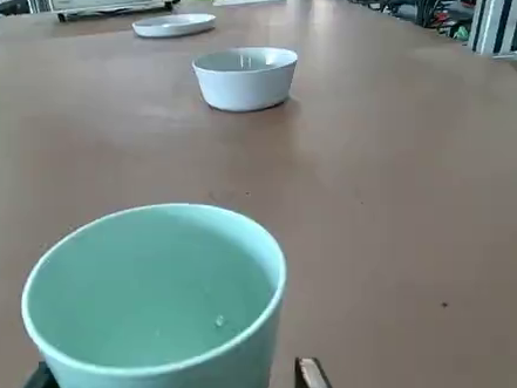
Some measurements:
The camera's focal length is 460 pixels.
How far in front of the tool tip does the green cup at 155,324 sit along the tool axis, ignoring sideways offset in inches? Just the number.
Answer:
0.5
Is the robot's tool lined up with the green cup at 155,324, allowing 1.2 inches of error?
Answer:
Yes
